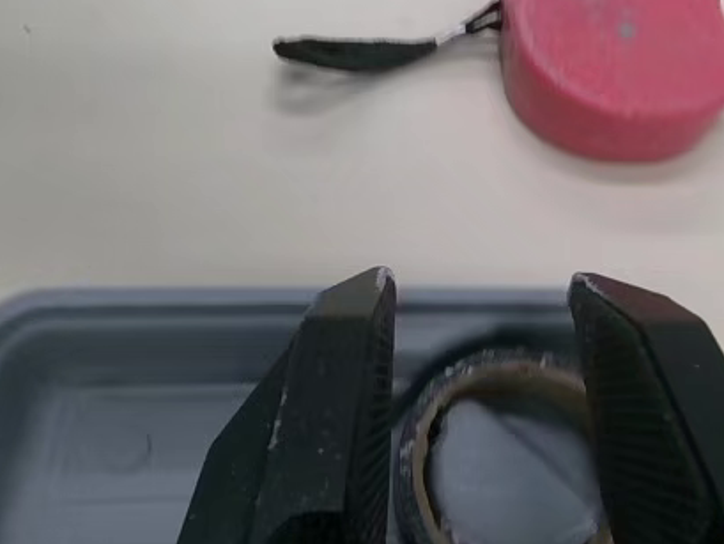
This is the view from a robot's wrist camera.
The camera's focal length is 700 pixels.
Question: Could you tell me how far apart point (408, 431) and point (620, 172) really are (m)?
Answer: Around 0.087 m, point to point.

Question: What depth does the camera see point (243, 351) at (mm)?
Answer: About 122 mm from the camera.

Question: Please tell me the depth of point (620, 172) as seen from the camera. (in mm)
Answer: It's roughly 162 mm from the lens.

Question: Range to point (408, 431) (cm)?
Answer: About 11.7 cm from the camera.

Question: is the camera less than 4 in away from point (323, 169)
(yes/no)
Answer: no

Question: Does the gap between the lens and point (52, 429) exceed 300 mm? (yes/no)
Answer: no

